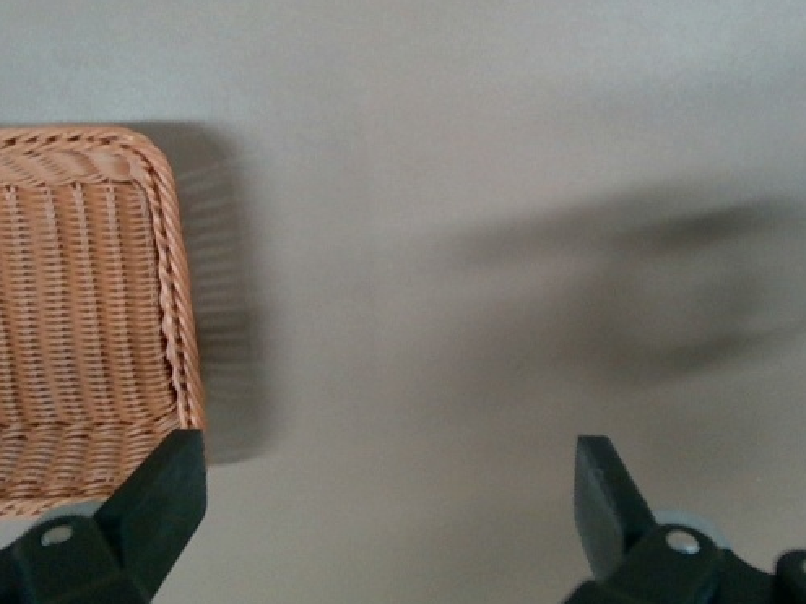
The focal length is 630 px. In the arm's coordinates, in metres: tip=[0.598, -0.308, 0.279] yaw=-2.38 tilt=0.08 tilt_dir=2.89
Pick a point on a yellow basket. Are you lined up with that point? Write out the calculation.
Yellow basket: pixel (52, 354)
Going straight down, the gripper lands at: (400, 260)
Gap right in the image ≈ -0.246 m
Gap up in the image ≈ -0.061 m
Image right, in the arm's axes = (cos(yaw), sin(yaw)) = (cos(-2.38), sin(-2.38)) = (-0.724, -0.690)
Image up, in the arm's axes = (-sin(yaw), cos(yaw)) = (0.690, -0.724)
Move = gap right × image right + gap up × image up = -0.246 × (-0.724, -0.690) + (-0.061) × (0.690, -0.724) = (0.136, 0.214) m
New position = tip + move = (0.598, -0.308) + (0.136, 0.214) = (0.734, -0.094) m
Length of the move = √(0.136² + 0.214²) = 0.254 m
Lined up (within 0.02 m)? 0.254 ≥ 0.02, so no
